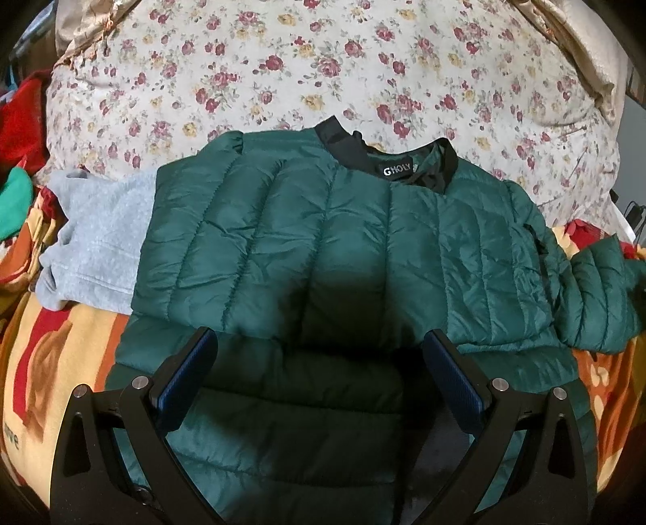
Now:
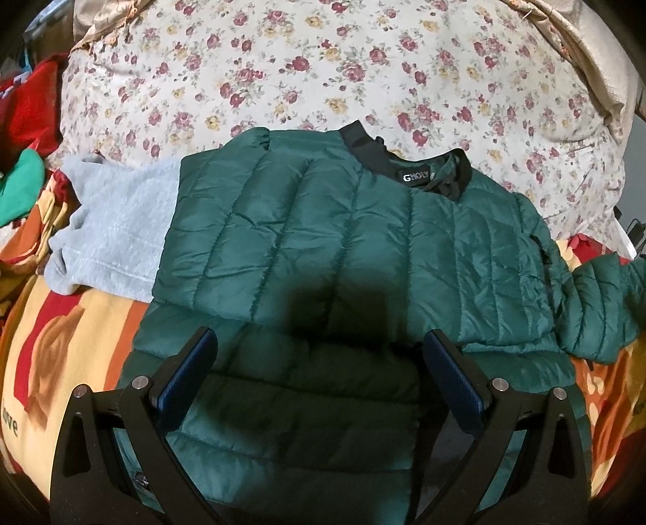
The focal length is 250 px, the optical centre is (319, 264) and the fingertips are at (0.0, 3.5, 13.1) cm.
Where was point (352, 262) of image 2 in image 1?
[325, 264]
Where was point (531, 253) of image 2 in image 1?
[525, 243]
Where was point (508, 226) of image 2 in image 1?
[499, 216]
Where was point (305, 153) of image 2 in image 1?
[278, 154]
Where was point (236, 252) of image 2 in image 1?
[207, 260]
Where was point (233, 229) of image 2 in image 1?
[204, 237]
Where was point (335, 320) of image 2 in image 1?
[309, 327]
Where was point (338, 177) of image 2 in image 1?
[311, 176]
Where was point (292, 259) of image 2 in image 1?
[263, 265]
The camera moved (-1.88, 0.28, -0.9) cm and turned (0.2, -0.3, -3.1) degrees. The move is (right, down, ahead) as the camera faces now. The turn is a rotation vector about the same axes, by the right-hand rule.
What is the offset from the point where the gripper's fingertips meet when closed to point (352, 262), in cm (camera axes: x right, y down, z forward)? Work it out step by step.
Same point in image 1: (325, 264)
Lens distortion: small
With the camera's turn undone = (325, 264) rotated by (-0.2, 0.3, 3.1) degrees = (326, 265)
Disparity in x = 326 - 352 = -26 px
Pixels from centre = 326 - 319 = 7 px
Depth = (focal length * move right - pixels from centre * move ahead) / disparity = (250 * (-1.88) - 7 * (-0.9)) / (-26) = (-470 - (-6.3)) / (-26) = -463.7 / (-26) = 17.8 cm
Right of the camera = (x - centre x) * depth / focal length = (352 - 319) * 17.8 / 250 = 2.3 cm
Down from the camera = (y - centre y) * depth / focal length = (262 - 264) * 17.8 / 250 = -0.1 cm
From the fingertips = (right, down, depth) - fingertips = (2.3, -0.1, 17.8) - (0.0, 3.5, 13.1) = (2.3, -3.6, 4.7) cm
Is that point where the fingertips would close? no
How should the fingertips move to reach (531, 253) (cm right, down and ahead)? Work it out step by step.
Same point in image 1: (525, 243)
Lens distortion: too large to triangulate
Estimated depth: about 21.2 cm
Right of the camera: about 24.6 cm
Down from the camera: about -1.3 cm
From the fingertips = (right, down, depth) - fingertips = (24.6, -1.3, 21.2) - (0.0, 3.5, 13.1) = (24.6, -4.8, 8.1) cm
Is that point where the fingertips would close? no
